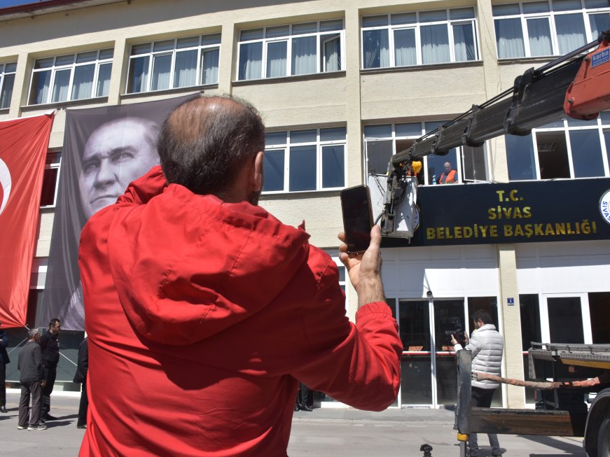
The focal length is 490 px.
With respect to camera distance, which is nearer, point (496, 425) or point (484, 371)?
point (496, 425)

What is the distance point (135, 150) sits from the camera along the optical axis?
51.2 feet

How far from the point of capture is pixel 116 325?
108cm

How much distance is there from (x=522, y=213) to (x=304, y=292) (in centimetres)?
1368

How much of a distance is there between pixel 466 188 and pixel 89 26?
47.5ft

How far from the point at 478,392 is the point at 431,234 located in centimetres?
698

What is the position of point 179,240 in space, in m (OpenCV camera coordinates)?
(-0.25, 0.02, 0.99)

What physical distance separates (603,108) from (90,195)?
1423 centimetres

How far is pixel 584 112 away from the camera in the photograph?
574 cm

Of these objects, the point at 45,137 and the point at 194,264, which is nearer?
the point at 194,264

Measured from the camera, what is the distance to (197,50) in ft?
56.1

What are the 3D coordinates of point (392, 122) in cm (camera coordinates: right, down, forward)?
(269, -325, 1504)

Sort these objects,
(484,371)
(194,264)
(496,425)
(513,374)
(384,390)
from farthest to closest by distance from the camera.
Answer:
(513,374), (484,371), (496,425), (384,390), (194,264)

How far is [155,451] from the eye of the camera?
0.98m

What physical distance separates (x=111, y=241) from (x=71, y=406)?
13.3 meters

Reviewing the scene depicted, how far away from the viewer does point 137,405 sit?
101cm

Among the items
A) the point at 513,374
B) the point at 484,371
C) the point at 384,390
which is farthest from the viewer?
the point at 513,374

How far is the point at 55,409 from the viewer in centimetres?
1206

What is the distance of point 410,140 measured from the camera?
584 inches

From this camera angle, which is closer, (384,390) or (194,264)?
(194,264)

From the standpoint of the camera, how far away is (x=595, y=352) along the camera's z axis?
526cm

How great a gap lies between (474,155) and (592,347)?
9.61 metres

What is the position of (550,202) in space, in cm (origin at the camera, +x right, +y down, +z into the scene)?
(667, -70, 1327)
